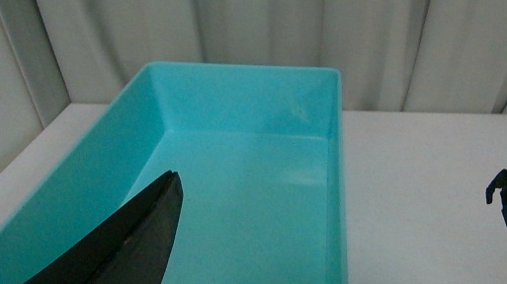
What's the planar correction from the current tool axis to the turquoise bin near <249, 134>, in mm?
73 mm left, 244 mm down.
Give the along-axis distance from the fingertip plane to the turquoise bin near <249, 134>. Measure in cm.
35.0 cm.
